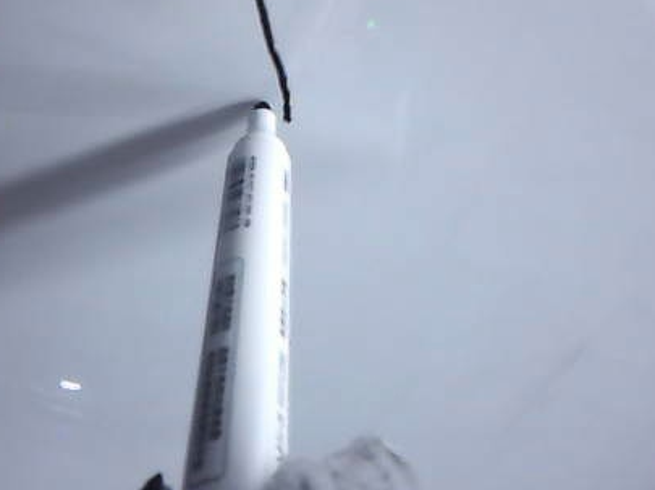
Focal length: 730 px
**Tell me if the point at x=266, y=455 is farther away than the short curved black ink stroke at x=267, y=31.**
no

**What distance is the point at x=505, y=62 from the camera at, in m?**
0.176 metres

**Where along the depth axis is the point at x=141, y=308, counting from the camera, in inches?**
9.9 inches

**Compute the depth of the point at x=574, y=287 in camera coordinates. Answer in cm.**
22.5 centimetres

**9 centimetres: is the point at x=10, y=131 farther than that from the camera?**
yes

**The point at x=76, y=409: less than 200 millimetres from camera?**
no

